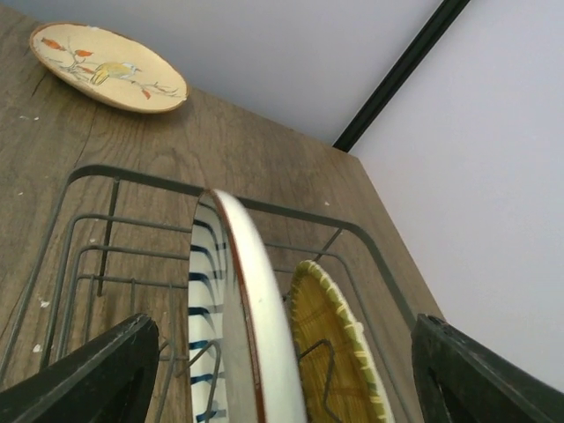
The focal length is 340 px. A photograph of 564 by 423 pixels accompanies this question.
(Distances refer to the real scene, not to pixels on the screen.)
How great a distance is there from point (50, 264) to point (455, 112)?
24.37 inches

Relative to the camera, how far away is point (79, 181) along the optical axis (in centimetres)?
33.9

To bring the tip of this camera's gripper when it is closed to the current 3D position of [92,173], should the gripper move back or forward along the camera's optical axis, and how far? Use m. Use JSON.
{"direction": "forward", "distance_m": 0.117}

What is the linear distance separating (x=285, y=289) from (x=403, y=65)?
22.00 inches

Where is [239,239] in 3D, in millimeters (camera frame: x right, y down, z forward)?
(-13, 9, 105)

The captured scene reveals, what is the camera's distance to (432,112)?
0.63 meters

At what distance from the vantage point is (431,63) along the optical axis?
0.67 meters

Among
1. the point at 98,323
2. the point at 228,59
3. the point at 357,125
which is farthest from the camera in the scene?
the point at 357,125

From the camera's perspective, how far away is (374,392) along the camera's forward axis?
0.495ft

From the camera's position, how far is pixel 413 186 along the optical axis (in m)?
0.63

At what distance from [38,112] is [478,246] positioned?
59.2cm

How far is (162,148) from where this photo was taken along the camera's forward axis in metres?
0.44

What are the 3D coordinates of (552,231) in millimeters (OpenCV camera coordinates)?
(339, 25, 424)

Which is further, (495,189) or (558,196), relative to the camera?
(495,189)

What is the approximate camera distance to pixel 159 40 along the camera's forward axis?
1.980ft

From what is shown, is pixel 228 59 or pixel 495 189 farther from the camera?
pixel 228 59

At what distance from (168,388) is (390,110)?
0.67 meters

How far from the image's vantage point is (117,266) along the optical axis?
0.981 ft

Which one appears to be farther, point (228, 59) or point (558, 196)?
point (228, 59)

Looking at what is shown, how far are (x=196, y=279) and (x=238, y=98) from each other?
545 mm

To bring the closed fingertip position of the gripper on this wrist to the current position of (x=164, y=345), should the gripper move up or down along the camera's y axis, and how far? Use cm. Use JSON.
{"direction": "down", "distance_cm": 6.9}

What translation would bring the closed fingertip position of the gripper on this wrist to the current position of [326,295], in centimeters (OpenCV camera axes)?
(2.4, 1.2, 9.5)

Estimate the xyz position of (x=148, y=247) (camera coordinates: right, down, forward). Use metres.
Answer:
(-0.126, 0.034, 0.329)

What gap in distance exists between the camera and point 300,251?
1.461 ft

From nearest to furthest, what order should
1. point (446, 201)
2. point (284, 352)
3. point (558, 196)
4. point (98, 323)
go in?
point (284, 352), point (98, 323), point (558, 196), point (446, 201)

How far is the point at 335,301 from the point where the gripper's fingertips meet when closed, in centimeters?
8.8

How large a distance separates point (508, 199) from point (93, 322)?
0.52m
